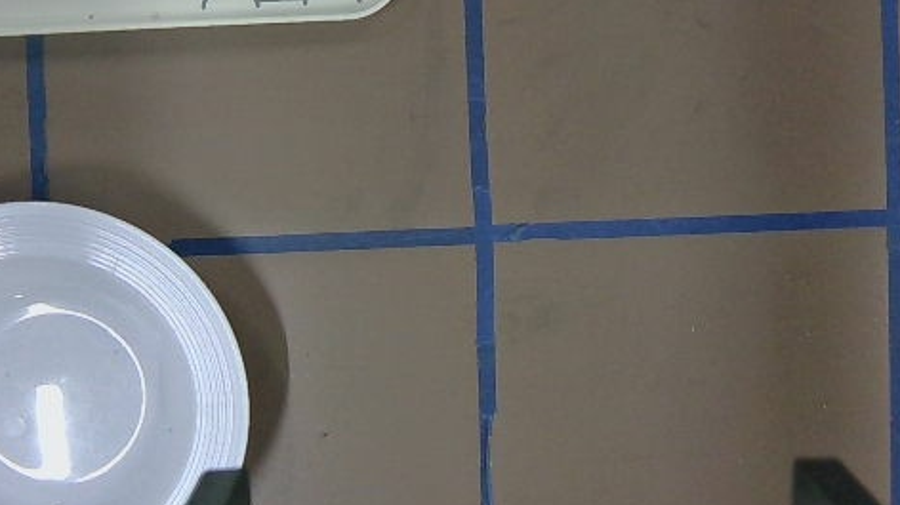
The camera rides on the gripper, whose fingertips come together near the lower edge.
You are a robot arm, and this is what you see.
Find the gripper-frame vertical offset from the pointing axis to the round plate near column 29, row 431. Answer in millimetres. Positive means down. 126
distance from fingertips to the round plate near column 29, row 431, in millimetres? 419
